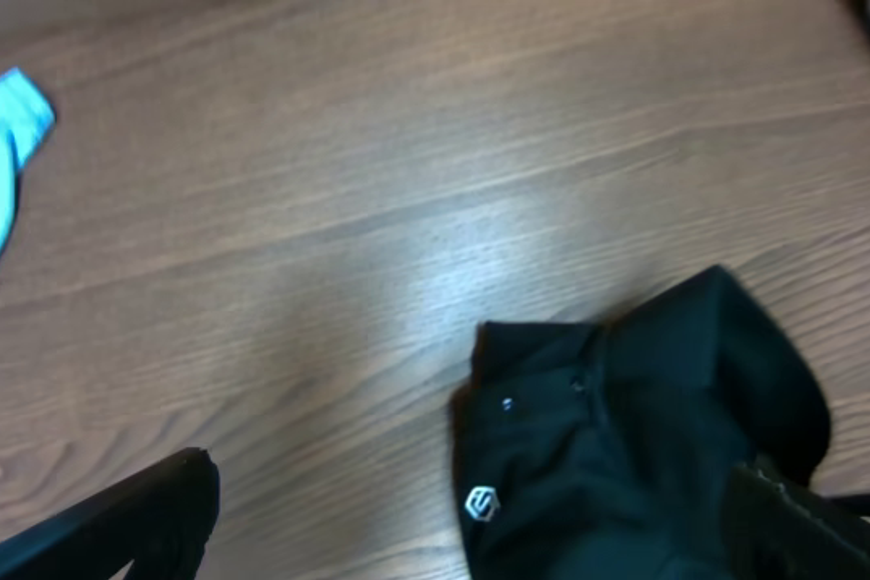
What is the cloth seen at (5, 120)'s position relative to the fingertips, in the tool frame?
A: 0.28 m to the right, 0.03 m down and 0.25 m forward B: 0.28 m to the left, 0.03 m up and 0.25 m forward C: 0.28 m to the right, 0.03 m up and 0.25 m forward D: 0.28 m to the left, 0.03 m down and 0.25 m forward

B

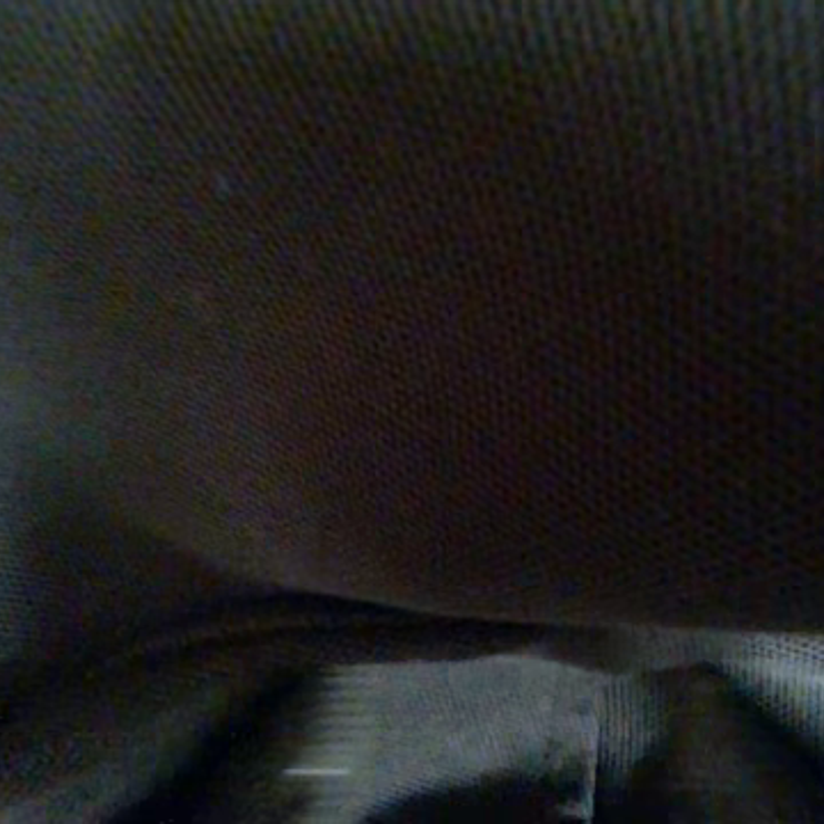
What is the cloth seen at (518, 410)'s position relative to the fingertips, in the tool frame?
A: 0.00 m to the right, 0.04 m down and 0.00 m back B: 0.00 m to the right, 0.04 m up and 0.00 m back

B

